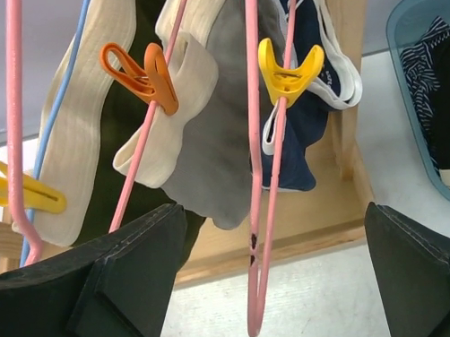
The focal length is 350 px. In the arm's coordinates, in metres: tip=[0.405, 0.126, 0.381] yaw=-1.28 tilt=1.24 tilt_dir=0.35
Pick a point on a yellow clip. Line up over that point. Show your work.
Yellow clip: at (283, 82)
Going straight down, the gripper lands at: (317, 270)
Offset right in the picture ≈ 0.003 m
Offset up in the picture ≈ 0.080 m
Picture right, in the arm's axes = (cos(yaw), sin(yaw)) = (cos(-1.28), sin(-1.28)) = (0.287, -0.958)
Picture up, in the arm's axes = (-sin(yaw), cos(yaw)) = (0.958, 0.287)
Move = offset right × picture right + offset up × picture up = 0.003 × (0.287, -0.958) + 0.080 × (0.958, 0.287) = (0.078, 0.020) m
New position = tip + move = (0.405, 0.126) + (0.078, 0.020) = (0.483, 0.146) m
Length of the move = √(0.078² + 0.020²) = 0.081 m
Lined up before the move (within 0.02 m)? 0.081 ≥ 0.02, so no
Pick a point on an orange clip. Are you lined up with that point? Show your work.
Orange clip: at (150, 83)
Going straight down, the gripper lands at: (317, 270)
Offset right in the picture ≈ -0.069 m
Offset up in the picture ≈ 0.075 m
Picture right, in the arm's axes = (cos(yaw), sin(yaw)) = (cos(-1.28), sin(-1.28)) = (0.287, -0.958)
Picture up, in the arm's axes = (-sin(yaw), cos(yaw)) = (0.958, 0.287)
Move = offset right × picture right + offset up × picture up = -0.069 × (0.287, -0.958) + 0.075 × (0.958, 0.287) = (0.052, 0.088) m
New position = tip + move = (0.405, 0.126) + (0.052, 0.088) = (0.457, 0.214) m
Length of the move = √(0.052² + 0.088²) = 0.102 m
Lined up (within 0.02 m)? 0.102 ≥ 0.02, so no
